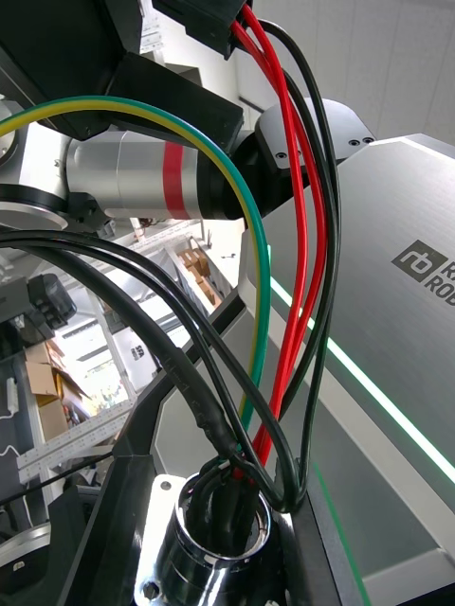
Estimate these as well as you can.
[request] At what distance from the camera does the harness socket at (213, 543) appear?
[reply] I'd say 8.5 cm.
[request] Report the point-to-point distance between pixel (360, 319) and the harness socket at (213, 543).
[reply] My estimate is 12.0 cm.
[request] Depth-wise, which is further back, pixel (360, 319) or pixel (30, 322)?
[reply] Probably pixel (30, 322).
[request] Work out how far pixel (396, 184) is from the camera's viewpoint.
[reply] About 20.0 cm from the camera.
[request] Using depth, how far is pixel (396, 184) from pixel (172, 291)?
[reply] I'd say 16.0 cm.
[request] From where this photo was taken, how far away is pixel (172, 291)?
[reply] I'd say 9.7 cm.
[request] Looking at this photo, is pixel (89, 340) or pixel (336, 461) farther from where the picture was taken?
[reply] Pixel (89, 340) sits farther back.
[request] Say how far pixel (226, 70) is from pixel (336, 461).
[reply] Estimated: 365.8 cm.
